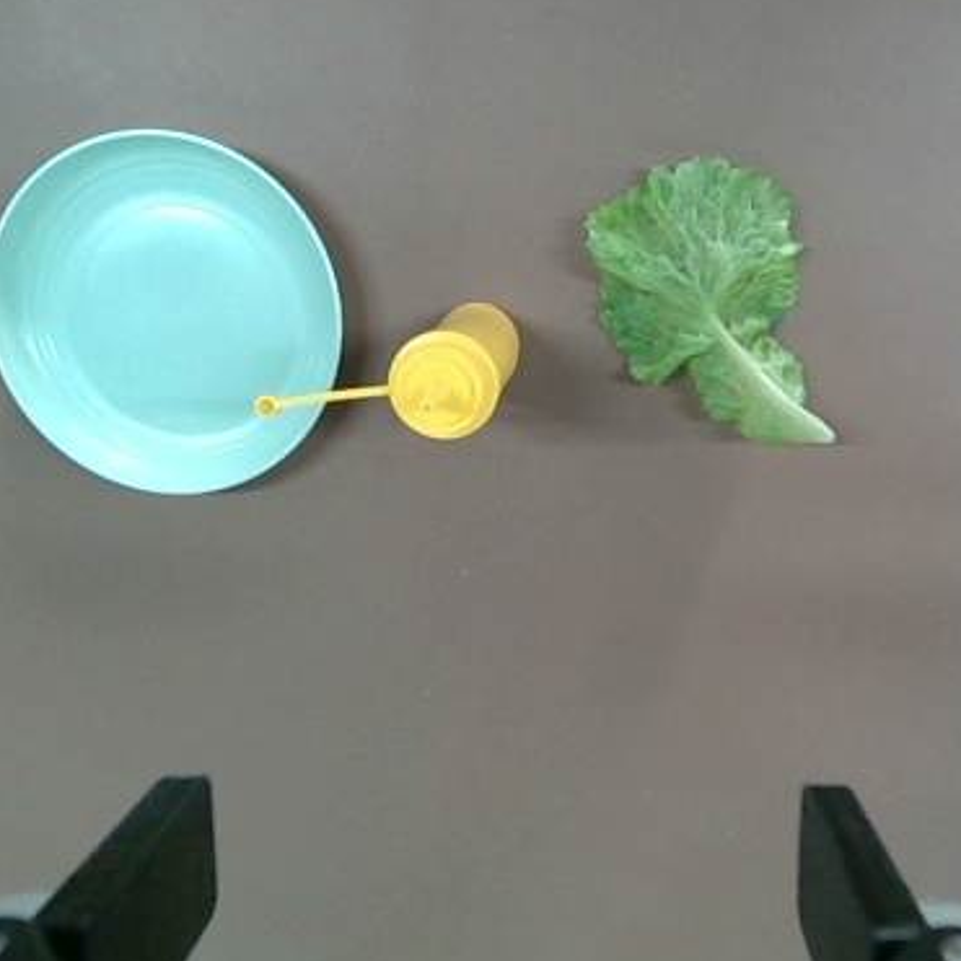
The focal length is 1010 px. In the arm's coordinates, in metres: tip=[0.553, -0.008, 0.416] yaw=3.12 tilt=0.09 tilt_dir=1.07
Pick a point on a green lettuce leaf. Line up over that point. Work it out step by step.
Green lettuce leaf: pixel (692, 249)
Where the gripper would land: (584, 407)
Offset right in the picture ~ 0.059 m
Offset up in the picture ~ 0.088 m
Picture right, in the arm's axes = (cos(yaw), sin(yaw)) = (cos(3.12), sin(3.12)) = (-1.000, 0.022)
Picture up, in the arm's axes = (-sin(yaw), cos(yaw)) = (-0.022, -1.000)
Move = offset right * picture right + offset up * picture up = 0.059 * (-1.000, 0.022) + 0.088 * (-0.022, -1.000) = (-0.061, -0.087) m
Goal = tip + move = (0.553, -0.008) + (-0.061, -0.087) = (0.492, -0.095) m
Length of the move = sqrt((-0.061)**2 + (-0.087)**2) = 0.106 m
Lined up already (within 0.02 m)? 0.106 >= 0.02, so no
